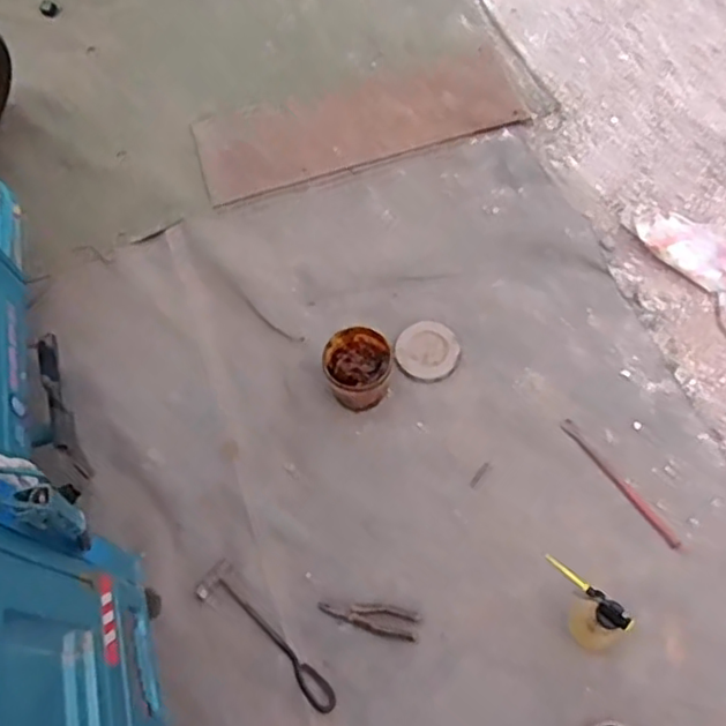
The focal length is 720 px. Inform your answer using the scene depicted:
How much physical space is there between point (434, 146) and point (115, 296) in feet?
2.488

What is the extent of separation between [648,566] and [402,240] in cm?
79.1

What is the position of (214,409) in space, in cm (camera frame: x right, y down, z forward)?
(-28.1, 8.7, 135.0)

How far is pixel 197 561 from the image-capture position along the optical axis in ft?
3.973

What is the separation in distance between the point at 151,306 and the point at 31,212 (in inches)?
14.77

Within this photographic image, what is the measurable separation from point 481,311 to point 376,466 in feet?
1.228

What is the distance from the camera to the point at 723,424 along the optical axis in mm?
1292

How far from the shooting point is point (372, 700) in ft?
3.700

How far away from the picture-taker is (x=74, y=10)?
6.164 feet

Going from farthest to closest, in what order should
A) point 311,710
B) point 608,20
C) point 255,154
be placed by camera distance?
point 608,20, point 255,154, point 311,710

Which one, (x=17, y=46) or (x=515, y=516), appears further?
(x=17, y=46)

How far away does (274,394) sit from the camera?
1.351m

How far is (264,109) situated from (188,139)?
0.631 ft

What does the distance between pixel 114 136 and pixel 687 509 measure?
1.446 m

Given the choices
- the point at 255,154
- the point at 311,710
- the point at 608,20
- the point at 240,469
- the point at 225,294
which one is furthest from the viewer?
the point at 608,20

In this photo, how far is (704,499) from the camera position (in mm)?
1221

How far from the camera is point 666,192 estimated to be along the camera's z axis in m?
1.517

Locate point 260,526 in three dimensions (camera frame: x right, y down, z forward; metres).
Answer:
(-0.178, 0.284, 1.238)

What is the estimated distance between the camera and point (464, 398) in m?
1.336

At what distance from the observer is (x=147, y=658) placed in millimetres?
804

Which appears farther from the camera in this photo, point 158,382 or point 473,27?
point 473,27

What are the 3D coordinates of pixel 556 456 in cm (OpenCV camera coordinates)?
(34.5, 16.6, 127.5)
